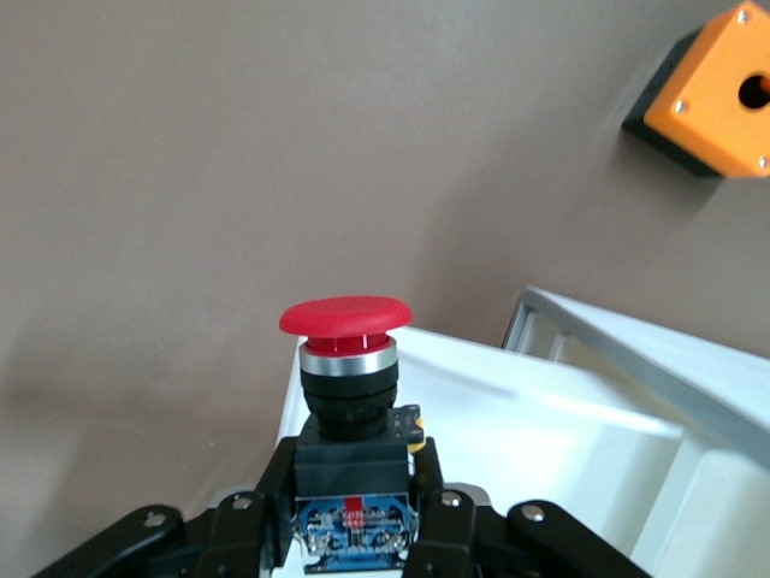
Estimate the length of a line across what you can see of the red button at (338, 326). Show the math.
Real span ≈ 3.6 cm
Edges: (283, 329), (407, 323)
Apparent span = √((407 − 283)² + (329 − 323)²) = 124 px
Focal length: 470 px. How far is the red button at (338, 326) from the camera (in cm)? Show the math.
Depth = focal length × real span ÷ apparent span = 470 × 3.6 ÷ 124 = 13.6 cm
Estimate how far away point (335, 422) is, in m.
0.133
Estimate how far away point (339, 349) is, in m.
0.131
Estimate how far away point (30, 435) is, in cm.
40.4
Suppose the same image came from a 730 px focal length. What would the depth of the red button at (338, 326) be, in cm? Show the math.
Depth = focal length × real span ÷ apparent span = 730 × 3.6 ÷ 124 = 21.2 cm
